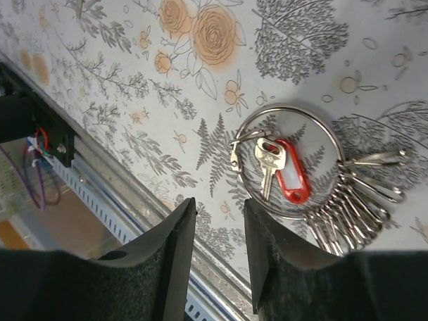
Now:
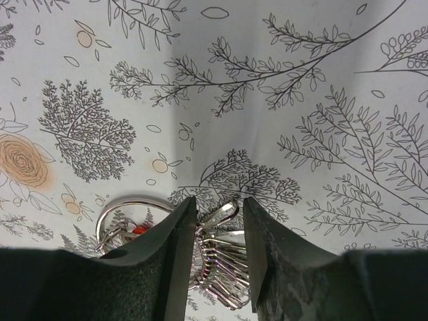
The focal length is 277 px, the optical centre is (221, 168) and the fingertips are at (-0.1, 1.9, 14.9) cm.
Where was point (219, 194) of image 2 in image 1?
[392, 137]
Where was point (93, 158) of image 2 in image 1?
[284, 54]
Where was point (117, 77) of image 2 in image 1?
out of view
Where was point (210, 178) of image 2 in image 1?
[395, 117]
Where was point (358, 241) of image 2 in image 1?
out of view
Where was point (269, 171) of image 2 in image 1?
out of view
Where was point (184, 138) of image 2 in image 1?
[397, 64]
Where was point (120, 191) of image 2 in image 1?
[289, 96]
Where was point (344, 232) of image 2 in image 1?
out of view
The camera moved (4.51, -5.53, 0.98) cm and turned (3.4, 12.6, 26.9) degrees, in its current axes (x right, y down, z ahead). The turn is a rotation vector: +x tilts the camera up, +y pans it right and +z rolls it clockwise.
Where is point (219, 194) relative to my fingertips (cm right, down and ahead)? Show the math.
In image 1: (392, 137)
Lens distortion: small
With the camera's turn undone = (392, 137) rotated by (-3.4, -12.6, -26.9) degrees = (293, 102)
Shift in y = 102 - 194 = -92 px
Pixels from centre = 102 - 168 = -66 px
Depth = (focal length · move down - pixels from centre · move ahead) / shift = (277 · (-5.53) - (-66) · 0.98) / (-92) = (-1531.81 - (-64.68)) / (-92) = -1467.13 / (-92) = 15.9 cm
Right of the camera = (x - centre x) · depth / focal length = (219 - 221) · 15.9 / 277 = -0.1 cm
Down from the camera = (y - centre y) · depth / focal length = (194 - 168) · 15.9 / 277 = 1.5 cm
From the fingertips = (right, down, depth) - fingertips = (-0.1, 1.5, 15.9) - (-0.1, 1.9, 14.9) = (0.0, -0.4, 1.0) cm
Would closing now pinch that exact spot? maybe
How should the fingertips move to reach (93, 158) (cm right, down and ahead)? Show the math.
In image 1: (284, 54)
Lens distortion: small
With the camera's turn undone = (284, 54) rotated by (-3.4, -12.6, -26.9) degrees = (171, 71)
Shift in y = 71 - 158 = -87 px
Pixels from centre = 71 - 168 = -97 px
Depth = (focal length · move down - pixels from centre · move ahead) / shift = (277 · (-5.53) - (-97) · 0.98) / (-87) = (-1531.81 - (-95.06)) / (-87) = -1436.75 / (-87) = 16.5 cm
Right of the camera = (x - centre x) · depth / focal length = (93 - 221) · 16.5 / 277 = -7.6 cm
Down from the camera = (y - centre y) · depth / focal length = (158 - 168) · 16.5 / 277 = -0.6 cm
From the fingertips = (right, down, depth) - fingertips = (-7.6, -0.6, 16.5) - (-0.1, 1.9, 14.9) = (-7.5, -2.5, 1.6) cm
Would closing now pinch that exact spot? no
